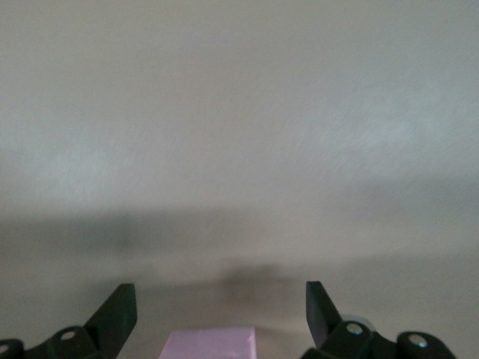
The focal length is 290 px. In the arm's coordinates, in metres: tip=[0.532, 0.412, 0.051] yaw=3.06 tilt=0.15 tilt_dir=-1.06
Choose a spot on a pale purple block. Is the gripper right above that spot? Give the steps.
Pale purple block: pixel (218, 343)
Spot straight below the gripper: (231, 262)
Gap right in the picture ≈ -0.008 m
Gap up in the picture ≈ -0.052 m
Picture right, in the arm's axes = (cos(yaw), sin(yaw)) = (cos(3.06), sin(3.06)) = (-0.997, 0.082)
Picture up, in the arm's axes = (-sin(yaw), cos(yaw)) = (-0.082, -0.997)
Move = gap right × picture right + gap up × picture up = -0.008 × (-0.997, 0.082) + (-0.052) × (-0.082, -0.997) = (0.012, 0.051) m
New position = tip + move = (0.532, 0.412) + (0.012, 0.051) = (0.544, 0.463) m
Length of the move = √(0.012² + 0.051²) = 0.052 m
Lined up (within 0.02 m)? 0.052 ≥ 0.02, so no
